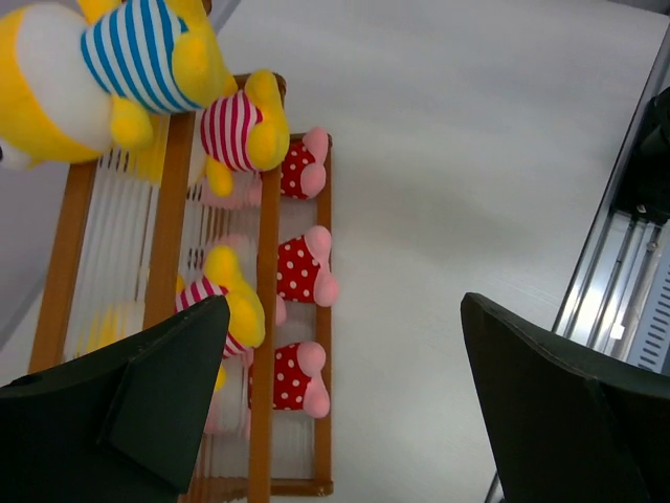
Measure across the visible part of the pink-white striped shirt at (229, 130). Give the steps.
Physical span ≈ 7.3 cm
Edges: (226, 165), (233, 95)
Span in the image = √((233 - 226)² + (165 - 95)²) = 70 px
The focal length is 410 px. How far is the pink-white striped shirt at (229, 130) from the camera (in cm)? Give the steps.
Depth = focal length · physical span / span in the image = 410 · 7.3 / 70 = 42.8 cm
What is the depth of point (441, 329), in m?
0.55
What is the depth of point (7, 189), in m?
0.56
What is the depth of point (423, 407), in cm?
52.7
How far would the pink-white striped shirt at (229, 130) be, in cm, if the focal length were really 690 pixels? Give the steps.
Depth = focal length · physical span / span in the image = 690 · 7.3 / 70 = 72.0 cm
